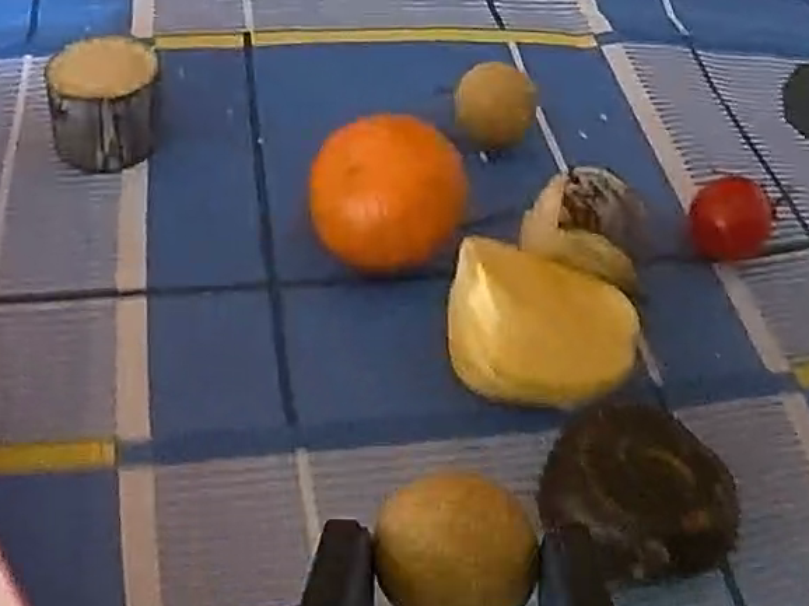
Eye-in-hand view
<question>Which one is more distant from the lens: the dark fruit at (633,472) or the tan round fruit at (454,542)?</question>
<answer>The dark fruit.</answer>
<question>depth from camera for the orange at (384,175)</question>
<answer>8.2 inches.</answer>
<question>I want to know how far the dark fruit at (633,472) is from the tan round fruit at (454,542).</question>
<answer>3.1 inches.</answer>
<question>In this image, is the orange at (384,175) narrower than 4 inches? (yes/no)</question>
<answer>Yes.</answer>
